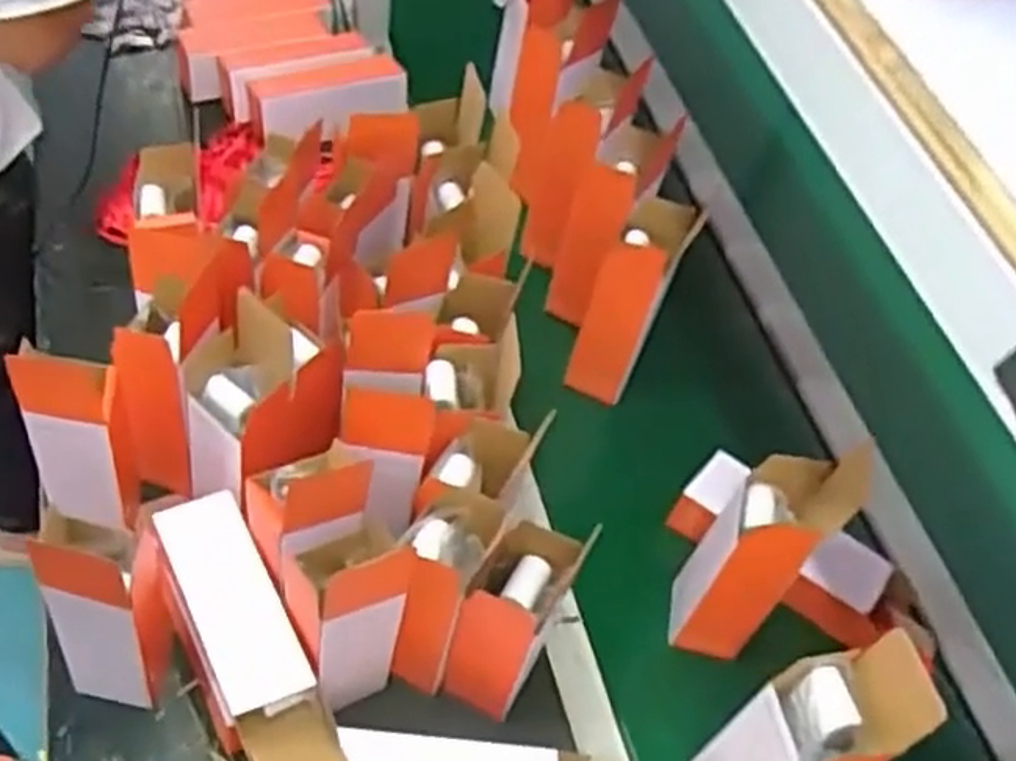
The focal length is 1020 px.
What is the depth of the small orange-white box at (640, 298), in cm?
96.4
